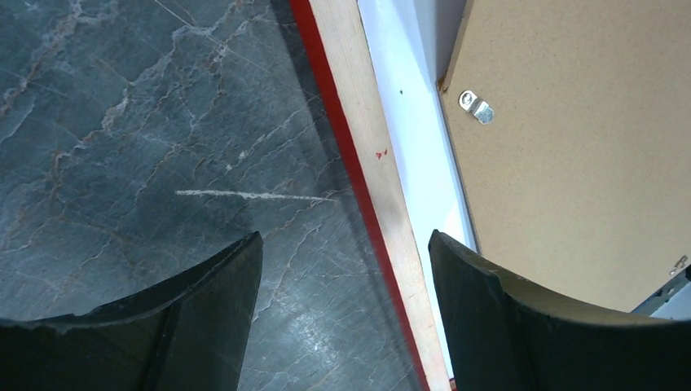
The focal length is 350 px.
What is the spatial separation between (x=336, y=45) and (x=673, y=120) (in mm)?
272

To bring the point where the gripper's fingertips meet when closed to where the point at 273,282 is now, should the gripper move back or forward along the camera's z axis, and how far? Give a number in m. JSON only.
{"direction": "forward", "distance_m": 0.022}

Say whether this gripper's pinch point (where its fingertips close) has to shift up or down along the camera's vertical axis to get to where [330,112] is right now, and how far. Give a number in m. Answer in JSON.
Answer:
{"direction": "up", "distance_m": 0.052}

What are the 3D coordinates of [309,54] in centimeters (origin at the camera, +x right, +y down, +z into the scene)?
(-1.6, -5.3, 13.1)

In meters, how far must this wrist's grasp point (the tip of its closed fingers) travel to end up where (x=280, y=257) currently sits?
0.037

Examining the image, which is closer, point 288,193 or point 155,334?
point 155,334

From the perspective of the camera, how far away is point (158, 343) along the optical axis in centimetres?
6.8

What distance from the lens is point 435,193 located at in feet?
0.616

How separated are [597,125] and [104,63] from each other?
0.836 feet

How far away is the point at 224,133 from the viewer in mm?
131

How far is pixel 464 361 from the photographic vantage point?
10.7 cm

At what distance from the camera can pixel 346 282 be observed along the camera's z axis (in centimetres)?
19.3

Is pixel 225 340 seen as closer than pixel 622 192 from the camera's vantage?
Yes

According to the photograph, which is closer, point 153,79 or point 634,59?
point 153,79

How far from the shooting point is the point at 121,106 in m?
0.113

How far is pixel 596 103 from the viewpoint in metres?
0.209

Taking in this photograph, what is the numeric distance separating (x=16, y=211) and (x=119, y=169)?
32 millimetres

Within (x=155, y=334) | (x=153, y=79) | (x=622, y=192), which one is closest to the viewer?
(x=155, y=334)

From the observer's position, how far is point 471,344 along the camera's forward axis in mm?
101

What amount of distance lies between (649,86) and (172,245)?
0.291 meters

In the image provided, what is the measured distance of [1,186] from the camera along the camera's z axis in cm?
10.9

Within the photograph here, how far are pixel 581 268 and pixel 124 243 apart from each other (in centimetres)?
31.7

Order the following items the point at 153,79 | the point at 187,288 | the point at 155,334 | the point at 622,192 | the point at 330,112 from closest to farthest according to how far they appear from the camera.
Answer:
the point at 155,334 < the point at 187,288 < the point at 153,79 < the point at 330,112 < the point at 622,192

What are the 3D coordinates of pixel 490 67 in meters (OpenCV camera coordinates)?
(0.064, -0.061, 0.164)

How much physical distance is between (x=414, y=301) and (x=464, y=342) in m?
0.095

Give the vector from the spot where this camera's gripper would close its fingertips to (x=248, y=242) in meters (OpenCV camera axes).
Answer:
(-0.036, -0.001, -0.018)

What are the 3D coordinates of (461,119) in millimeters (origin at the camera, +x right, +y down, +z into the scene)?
(53, -38, 170)
